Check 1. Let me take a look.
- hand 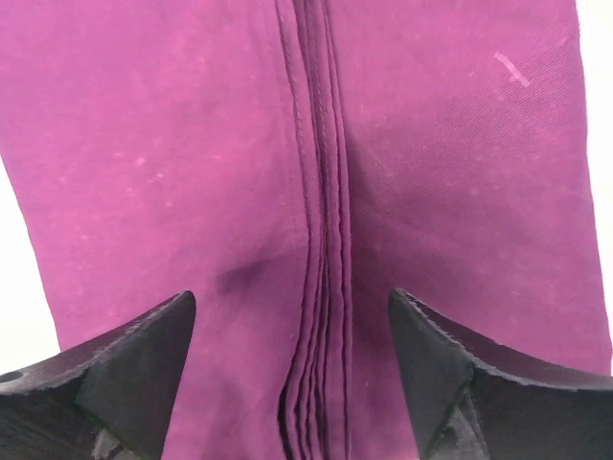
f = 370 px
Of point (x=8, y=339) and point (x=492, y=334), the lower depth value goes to point (x=492, y=334).
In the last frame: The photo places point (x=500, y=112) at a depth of 0.139 meters.
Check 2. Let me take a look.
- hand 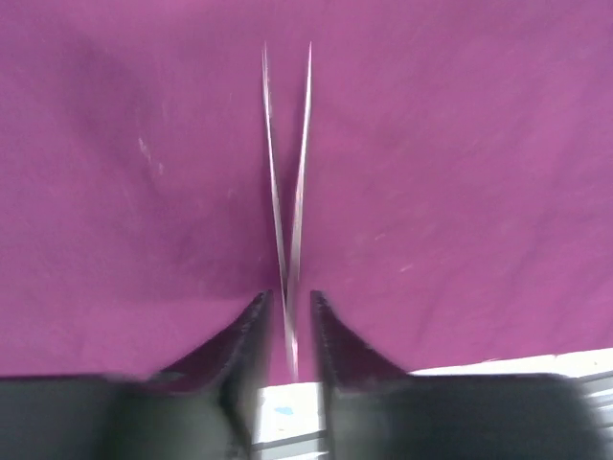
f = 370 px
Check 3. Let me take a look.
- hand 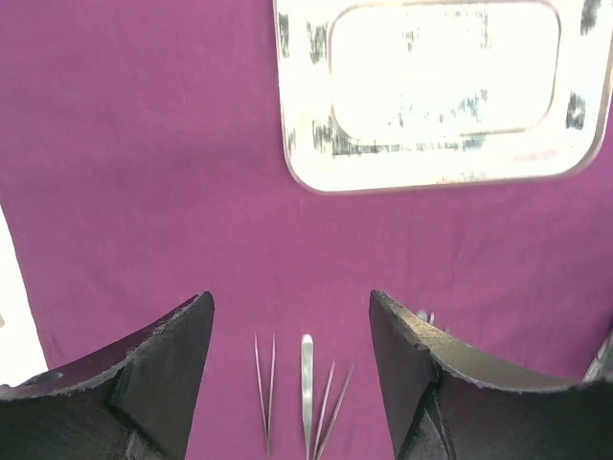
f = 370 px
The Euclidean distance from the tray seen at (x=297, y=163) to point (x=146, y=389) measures 0.217 meters.
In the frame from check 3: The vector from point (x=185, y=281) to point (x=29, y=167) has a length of 0.138 meters.
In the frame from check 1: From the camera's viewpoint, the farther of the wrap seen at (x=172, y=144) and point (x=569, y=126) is the wrap seen at (x=172, y=144).
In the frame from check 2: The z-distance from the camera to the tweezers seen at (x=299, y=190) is 0.148 meters.
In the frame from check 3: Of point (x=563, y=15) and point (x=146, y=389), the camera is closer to point (x=146, y=389).
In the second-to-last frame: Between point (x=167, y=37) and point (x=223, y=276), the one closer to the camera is point (x=167, y=37).
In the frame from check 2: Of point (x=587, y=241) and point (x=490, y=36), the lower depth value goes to point (x=490, y=36).
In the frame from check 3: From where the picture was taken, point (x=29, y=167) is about 0.266 meters away.
